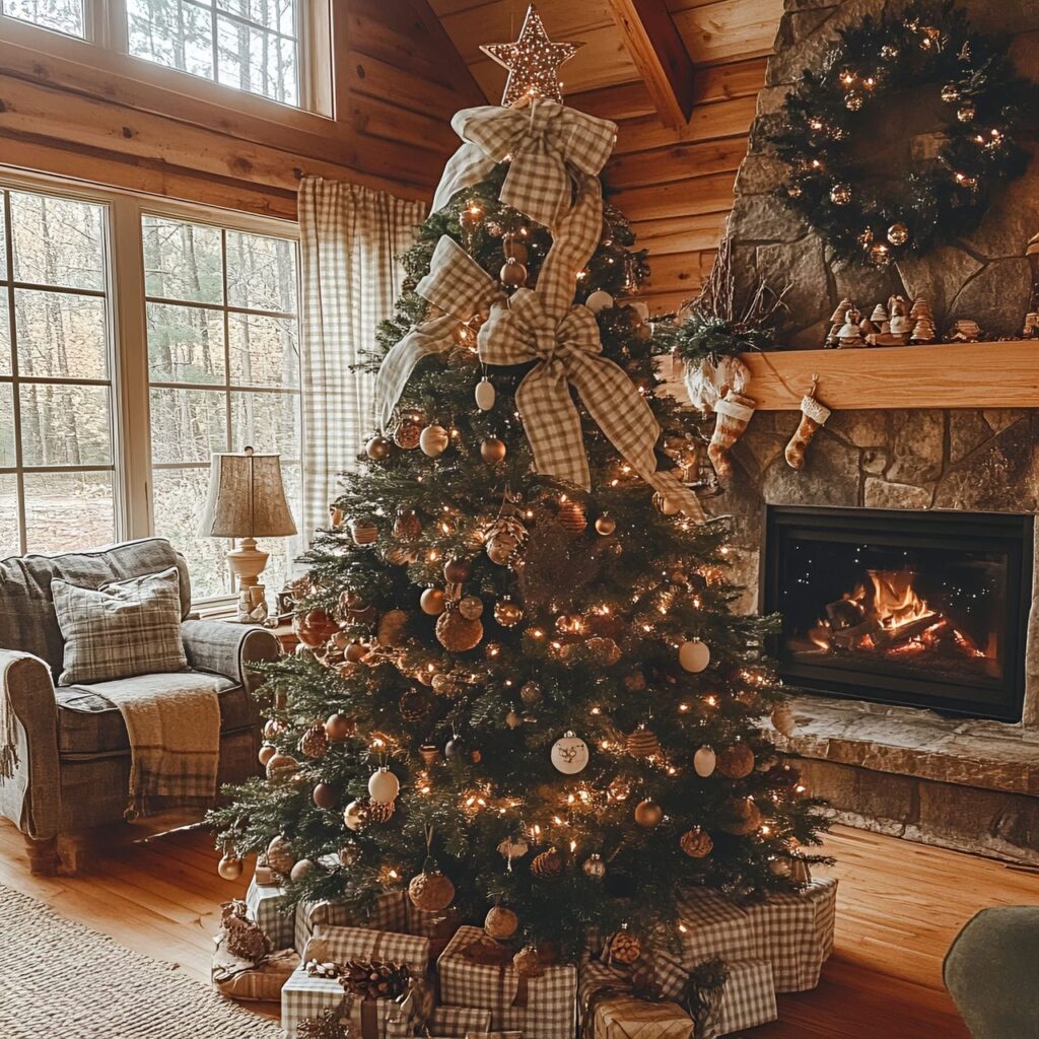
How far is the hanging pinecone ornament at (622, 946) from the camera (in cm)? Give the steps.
Opposite edges: (624, 930), (624, 966)
True size ≈ 7.1 cm
Apparent size = 966 - 930 = 36 px
Focal length ≈ 1050 px
Depth = focal length · true size / apparent size = 1050 · 7.1 / 36 = 207.1 cm
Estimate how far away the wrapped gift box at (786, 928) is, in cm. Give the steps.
Opposite edges: (813, 878), (813, 989)
True size ≈ 24.1 cm
Apparent size = 989 - 878 = 111 px
Depth = focal length · true size / apparent size = 1050 · 24.1 / 111 = 228.0 cm
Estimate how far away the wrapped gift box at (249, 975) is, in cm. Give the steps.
Opposite edges: (212, 958), (298, 966)
True size ≈ 18.3 cm
Apparent size = √((298 - 212)² + (966 - 958)²) = 86 px
Depth = focal length · true size / apparent size = 1050 · 18.3 / 86 = 223.4 cm
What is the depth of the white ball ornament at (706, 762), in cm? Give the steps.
Opposite edges: (704, 746), (704, 778)
True size ≈ 6.5 cm
Apparent size = 778 - 746 = 32 px
Depth = focal length · true size / apparent size = 1050 · 6.5 / 32 = 213.3 cm
